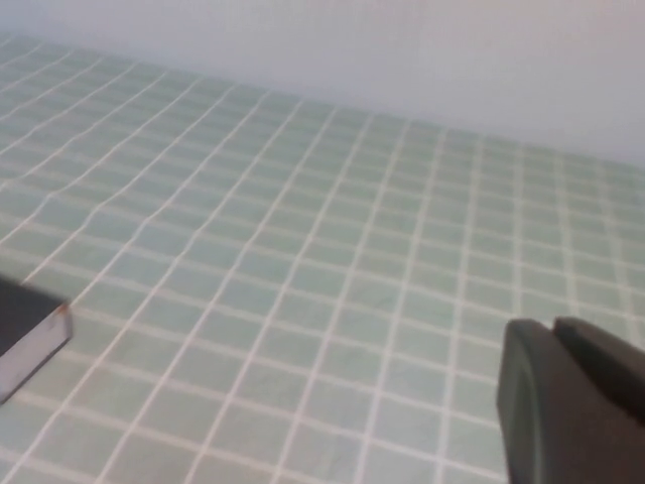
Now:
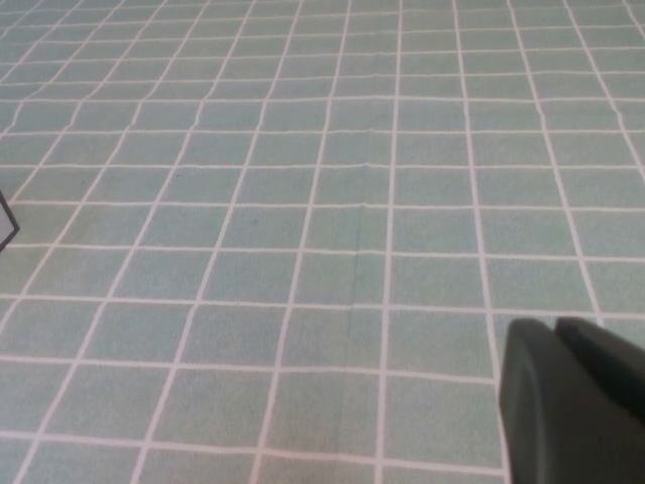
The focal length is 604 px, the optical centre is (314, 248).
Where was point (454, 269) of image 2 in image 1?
[418, 467]
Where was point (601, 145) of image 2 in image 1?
hidden
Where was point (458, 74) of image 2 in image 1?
[458, 273]
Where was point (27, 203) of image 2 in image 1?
[84, 311]
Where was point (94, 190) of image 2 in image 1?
[139, 313]
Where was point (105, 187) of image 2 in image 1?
[149, 312]
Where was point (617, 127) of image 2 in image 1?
hidden
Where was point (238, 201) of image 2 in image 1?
[255, 354]
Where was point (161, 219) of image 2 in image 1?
[190, 356]
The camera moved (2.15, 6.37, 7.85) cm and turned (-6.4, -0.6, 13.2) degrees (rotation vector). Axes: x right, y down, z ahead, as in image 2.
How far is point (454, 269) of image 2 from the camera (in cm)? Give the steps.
In image 1: (418, 467)
Lens distortion: small
With the camera's turn undone = (418, 467) rotated by (6.4, 0.6, -13.2) degrees = (460, 365)
Shift in y = 365 - 269 = 96 px
Pixels from centre = 365 - 248 = 117 px
Depth = (focal length * move down - pixels from centre * move ahead) / shift = (604 * 6.37 - 117 * 7.85) / 96 = (3847.48 - 918.45) / 96 = 2929.03 / 96 = 30.5 cm
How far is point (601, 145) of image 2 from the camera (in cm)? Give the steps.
In image 1: hidden, so can't triangulate
Depth by eye: about 37.8 cm
